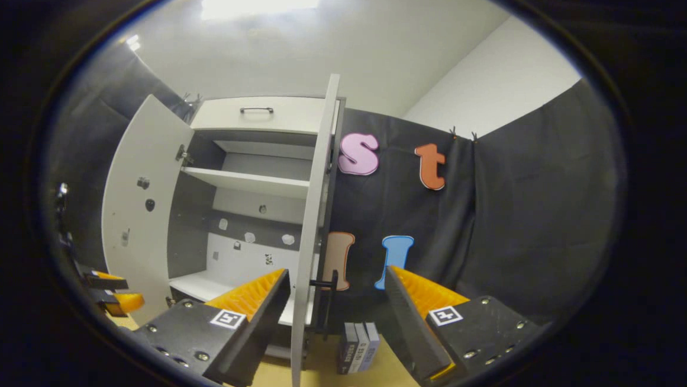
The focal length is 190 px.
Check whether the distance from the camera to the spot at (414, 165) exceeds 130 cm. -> No.
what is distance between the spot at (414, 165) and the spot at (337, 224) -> 46.5 cm.
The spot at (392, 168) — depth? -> 83.6 cm.
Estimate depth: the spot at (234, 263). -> 69.3 cm.
